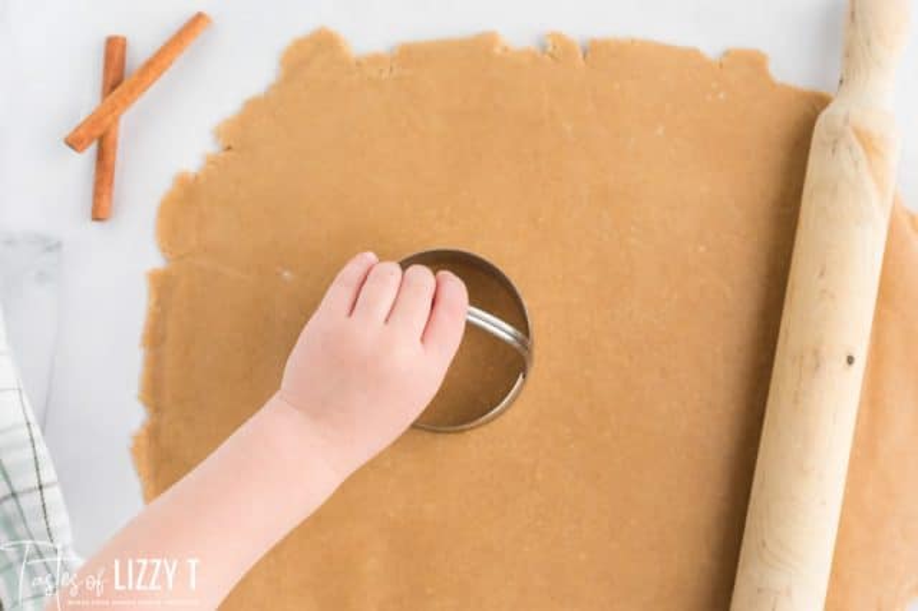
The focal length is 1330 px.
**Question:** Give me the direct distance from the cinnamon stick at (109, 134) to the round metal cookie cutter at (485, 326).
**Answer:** Roughly 192 millimetres.

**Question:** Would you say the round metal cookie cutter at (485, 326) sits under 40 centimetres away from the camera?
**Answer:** No.

